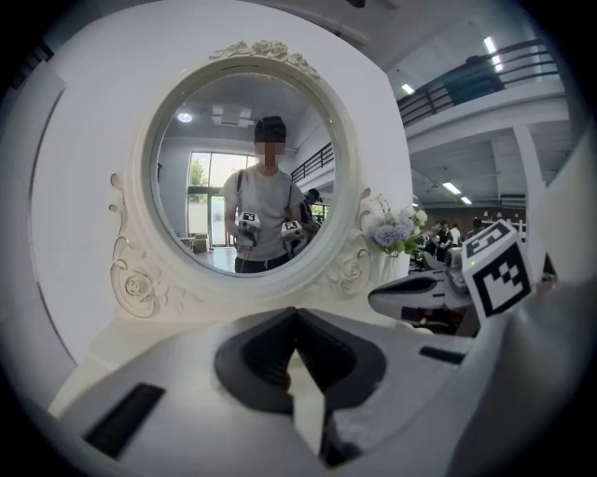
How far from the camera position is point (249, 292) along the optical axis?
0.27 m

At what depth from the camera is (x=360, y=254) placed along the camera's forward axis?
0.38m

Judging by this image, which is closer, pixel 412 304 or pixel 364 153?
pixel 412 304

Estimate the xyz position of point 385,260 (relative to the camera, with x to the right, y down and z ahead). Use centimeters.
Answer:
(28.5, 7.2, 40.5)

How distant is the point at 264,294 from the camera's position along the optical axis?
0.910 feet

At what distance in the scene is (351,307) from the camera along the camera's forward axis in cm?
33.9

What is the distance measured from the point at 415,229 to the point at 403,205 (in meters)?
0.16

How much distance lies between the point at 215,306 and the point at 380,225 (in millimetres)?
478

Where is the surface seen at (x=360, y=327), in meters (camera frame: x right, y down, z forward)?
(0.038, 0.053, 0.071)

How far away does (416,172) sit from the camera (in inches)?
106.35

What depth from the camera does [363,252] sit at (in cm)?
37.6

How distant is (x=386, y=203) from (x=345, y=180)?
185 mm

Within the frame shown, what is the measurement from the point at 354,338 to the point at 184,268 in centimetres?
28.7

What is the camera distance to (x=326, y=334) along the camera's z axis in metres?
0.07

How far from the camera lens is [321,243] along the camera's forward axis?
1.079 ft

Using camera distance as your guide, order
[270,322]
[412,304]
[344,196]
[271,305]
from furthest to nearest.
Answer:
1. [344,196]
2. [271,305]
3. [412,304]
4. [270,322]
